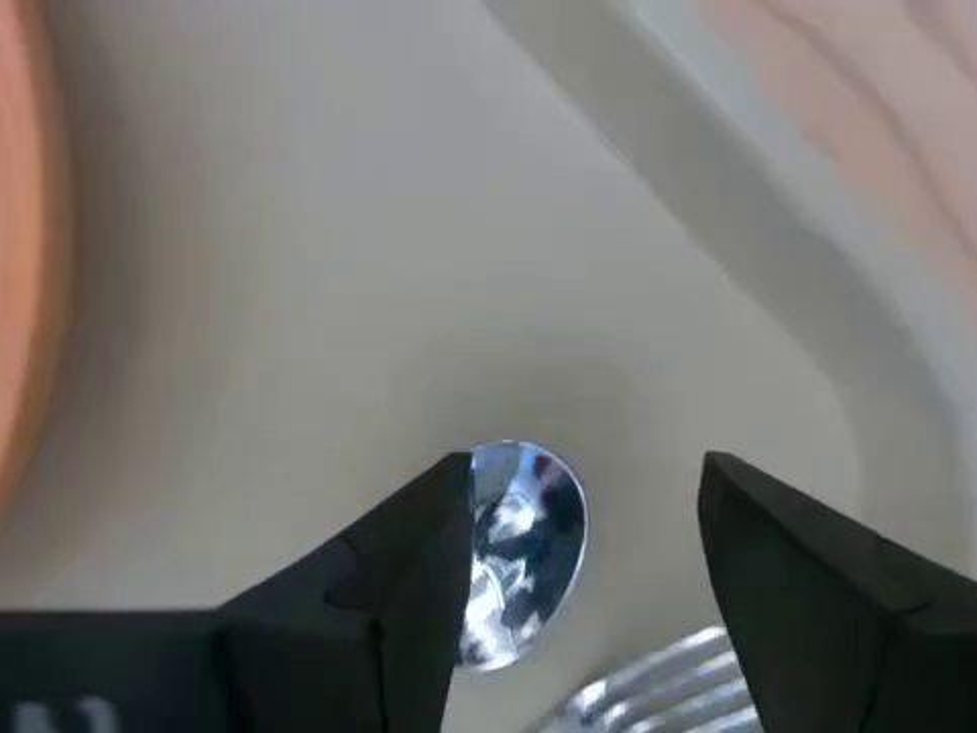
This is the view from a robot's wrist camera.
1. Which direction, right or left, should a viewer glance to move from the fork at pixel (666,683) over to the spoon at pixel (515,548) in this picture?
left
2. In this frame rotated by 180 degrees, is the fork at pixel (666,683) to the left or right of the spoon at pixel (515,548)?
left
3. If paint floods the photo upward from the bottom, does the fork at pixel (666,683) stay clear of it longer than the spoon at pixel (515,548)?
no
